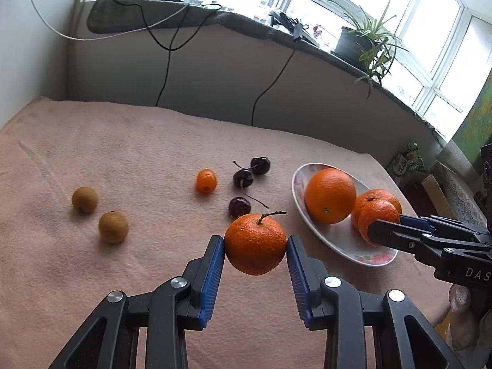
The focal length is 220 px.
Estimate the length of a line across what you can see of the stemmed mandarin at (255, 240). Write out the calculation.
Real size ≈ 3.6 cm
Edge pixels: (253, 213), (258, 275)
Size in the image = √((258 − 253)² + (275 − 213)²) = 62 px
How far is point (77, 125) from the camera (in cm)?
23.1
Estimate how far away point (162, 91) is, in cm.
43.1
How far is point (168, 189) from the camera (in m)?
0.224
